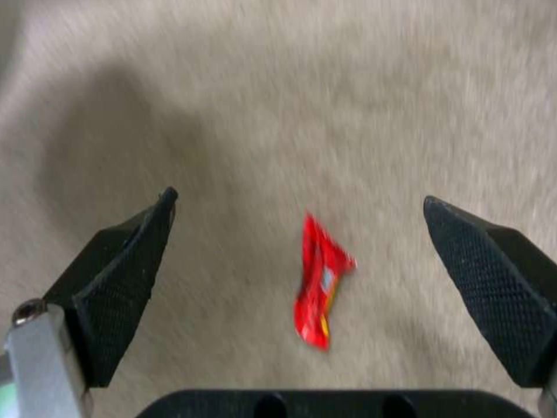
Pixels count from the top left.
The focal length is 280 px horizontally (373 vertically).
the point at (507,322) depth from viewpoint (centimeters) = 8
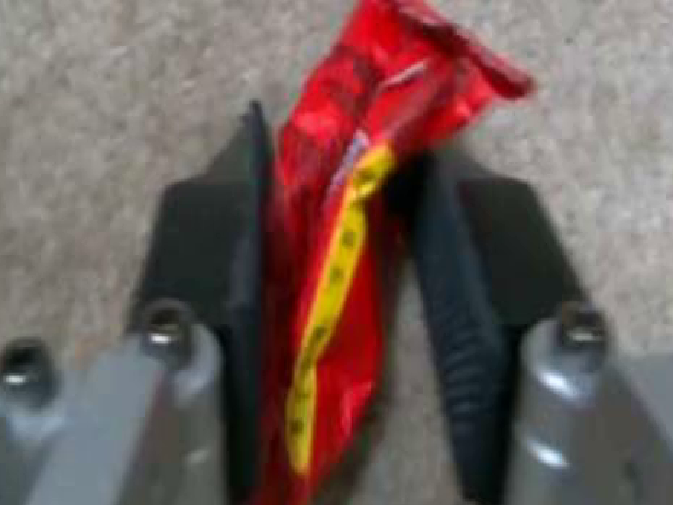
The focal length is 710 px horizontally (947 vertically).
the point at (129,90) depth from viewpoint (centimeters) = 13
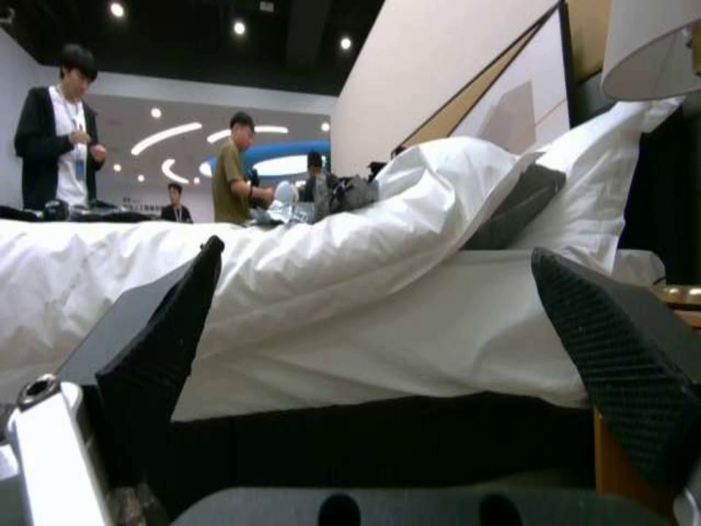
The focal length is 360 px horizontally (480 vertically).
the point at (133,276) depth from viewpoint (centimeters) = 50
